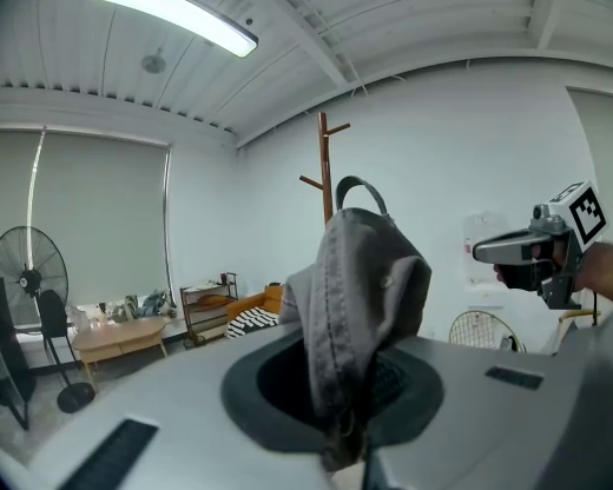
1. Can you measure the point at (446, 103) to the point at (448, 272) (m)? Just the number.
1.452
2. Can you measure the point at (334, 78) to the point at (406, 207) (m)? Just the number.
1.369
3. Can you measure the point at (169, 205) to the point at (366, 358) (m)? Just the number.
2.595
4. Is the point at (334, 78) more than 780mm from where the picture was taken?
Yep
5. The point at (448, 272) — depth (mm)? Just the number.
1132
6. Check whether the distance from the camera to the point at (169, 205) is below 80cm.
Nope
